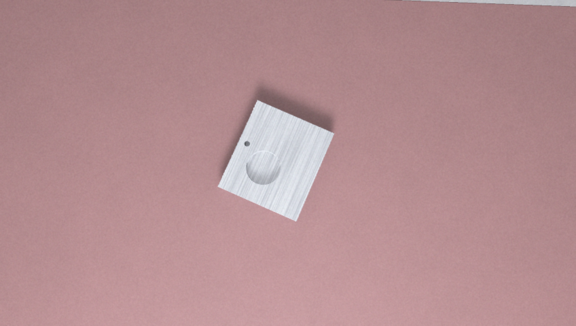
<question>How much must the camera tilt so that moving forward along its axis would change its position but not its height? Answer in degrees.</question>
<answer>84°.</answer>
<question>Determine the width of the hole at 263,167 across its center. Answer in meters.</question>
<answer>0.032 m.</answer>
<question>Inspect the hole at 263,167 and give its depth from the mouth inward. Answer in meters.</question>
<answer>0.007 m.</answer>
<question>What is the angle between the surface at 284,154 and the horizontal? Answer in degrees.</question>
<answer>0°.</answer>
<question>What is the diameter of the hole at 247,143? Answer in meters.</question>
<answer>0.005 m.</answer>
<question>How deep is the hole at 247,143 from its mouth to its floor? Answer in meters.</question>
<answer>0.010 m.</answer>
